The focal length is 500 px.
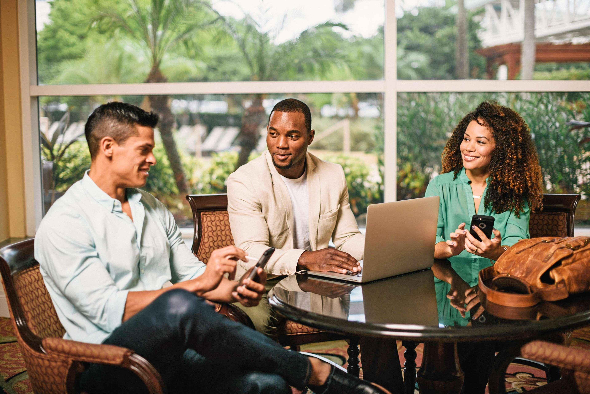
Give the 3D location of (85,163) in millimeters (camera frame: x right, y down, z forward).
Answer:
(-1500, -243, 3574)

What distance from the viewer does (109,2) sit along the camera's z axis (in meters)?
3.42

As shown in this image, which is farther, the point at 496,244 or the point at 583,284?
the point at 496,244

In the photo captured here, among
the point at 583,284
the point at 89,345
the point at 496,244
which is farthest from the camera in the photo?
the point at 496,244

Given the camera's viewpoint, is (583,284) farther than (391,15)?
No

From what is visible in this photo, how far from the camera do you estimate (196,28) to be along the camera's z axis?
344cm

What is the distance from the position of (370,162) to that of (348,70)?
2.18 ft

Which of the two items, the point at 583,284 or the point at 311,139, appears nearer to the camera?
the point at 583,284

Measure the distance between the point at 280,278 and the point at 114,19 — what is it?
2.27 meters

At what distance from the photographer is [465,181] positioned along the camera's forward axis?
2.41 metres

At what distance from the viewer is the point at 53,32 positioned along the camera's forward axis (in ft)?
11.5

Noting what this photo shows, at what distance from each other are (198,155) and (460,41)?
6.62 feet

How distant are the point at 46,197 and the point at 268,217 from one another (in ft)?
7.07

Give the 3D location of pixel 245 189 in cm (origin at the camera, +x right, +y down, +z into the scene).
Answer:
(-22, -3, 225)

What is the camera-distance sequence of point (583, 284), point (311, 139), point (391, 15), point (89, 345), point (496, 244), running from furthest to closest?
point (391, 15) > point (311, 139) > point (496, 244) > point (583, 284) > point (89, 345)

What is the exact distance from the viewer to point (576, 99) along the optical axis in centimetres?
341

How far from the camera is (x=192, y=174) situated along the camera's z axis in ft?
11.9

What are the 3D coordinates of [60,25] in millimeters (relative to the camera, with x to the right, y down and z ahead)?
(-1645, -1204, 3502)

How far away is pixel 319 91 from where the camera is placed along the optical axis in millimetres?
3414

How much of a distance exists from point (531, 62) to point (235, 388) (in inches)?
120

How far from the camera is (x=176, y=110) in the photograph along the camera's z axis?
11.6 feet

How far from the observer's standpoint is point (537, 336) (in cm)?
133

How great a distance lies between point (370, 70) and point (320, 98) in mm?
395
